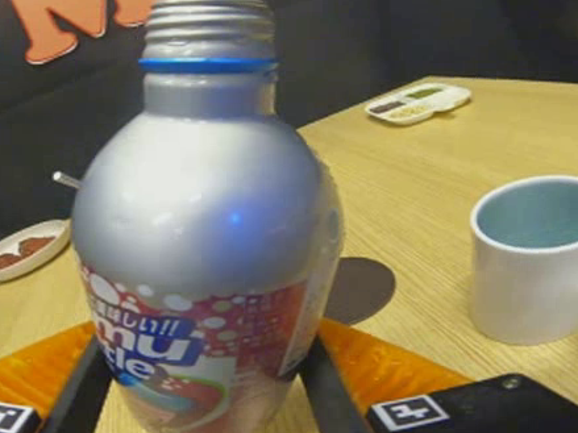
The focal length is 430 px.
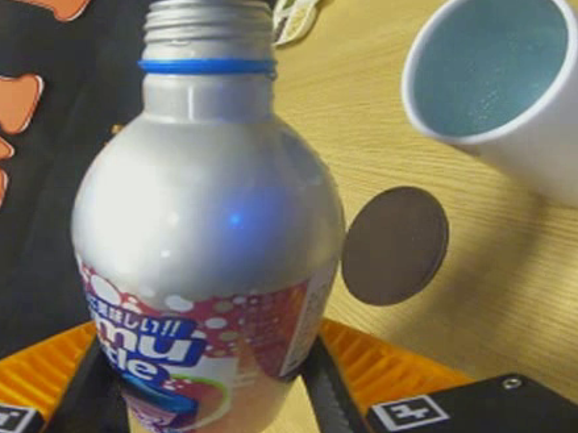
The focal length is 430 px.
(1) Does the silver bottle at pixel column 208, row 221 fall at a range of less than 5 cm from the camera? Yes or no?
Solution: No
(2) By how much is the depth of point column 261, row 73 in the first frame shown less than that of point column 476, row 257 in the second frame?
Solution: 10.7 cm
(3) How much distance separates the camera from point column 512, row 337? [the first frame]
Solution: Roughly 18.9 cm
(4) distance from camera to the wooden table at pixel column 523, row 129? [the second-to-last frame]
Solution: Roughly 42.8 cm
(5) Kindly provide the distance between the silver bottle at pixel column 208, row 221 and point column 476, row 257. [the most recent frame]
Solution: Roughly 15.7 cm
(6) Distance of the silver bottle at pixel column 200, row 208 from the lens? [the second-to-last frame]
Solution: Roughly 8.2 cm
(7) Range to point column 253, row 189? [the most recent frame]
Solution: Roughly 8.5 cm
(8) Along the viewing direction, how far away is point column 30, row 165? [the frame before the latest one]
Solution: Roughly 69.7 cm
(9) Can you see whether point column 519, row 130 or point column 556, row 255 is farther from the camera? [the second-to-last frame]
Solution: Point column 519, row 130
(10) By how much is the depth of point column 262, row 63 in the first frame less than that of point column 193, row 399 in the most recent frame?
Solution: 2.1 cm
